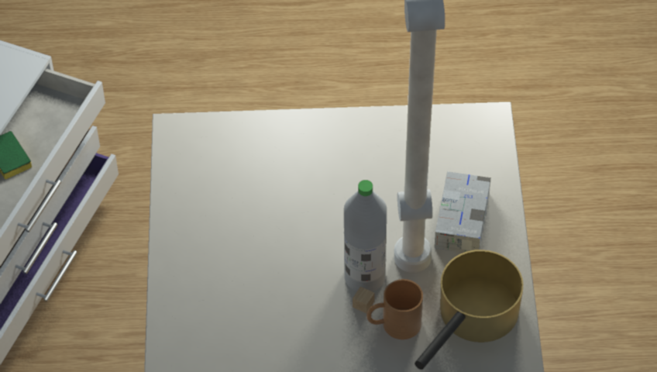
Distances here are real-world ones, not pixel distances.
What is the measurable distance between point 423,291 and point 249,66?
1.55 metres

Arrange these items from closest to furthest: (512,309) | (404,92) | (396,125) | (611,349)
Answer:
(512,309) → (396,125) → (611,349) → (404,92)

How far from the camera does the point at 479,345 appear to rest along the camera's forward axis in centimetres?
383.3

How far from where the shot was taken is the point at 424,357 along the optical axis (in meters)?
3.67

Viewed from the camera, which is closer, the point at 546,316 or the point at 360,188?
the point at 360,188

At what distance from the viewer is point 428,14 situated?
3.31m

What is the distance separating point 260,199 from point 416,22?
2.880 feet

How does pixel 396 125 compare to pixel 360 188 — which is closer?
pixel 360 188

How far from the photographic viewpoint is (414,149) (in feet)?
11.92

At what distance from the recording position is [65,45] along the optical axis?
5.36 meters

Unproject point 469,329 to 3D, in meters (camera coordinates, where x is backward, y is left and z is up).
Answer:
(-3.805, -0.289, -0.294)

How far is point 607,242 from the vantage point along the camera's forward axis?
490.5cm

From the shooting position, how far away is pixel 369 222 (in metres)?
3.73

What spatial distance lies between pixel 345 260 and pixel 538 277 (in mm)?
1101

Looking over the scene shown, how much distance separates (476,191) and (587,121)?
1239 millimetres

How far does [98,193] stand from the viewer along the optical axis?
190.07 inches

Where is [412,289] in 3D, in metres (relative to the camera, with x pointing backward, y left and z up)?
(-3.825, -0.173, -0.213)
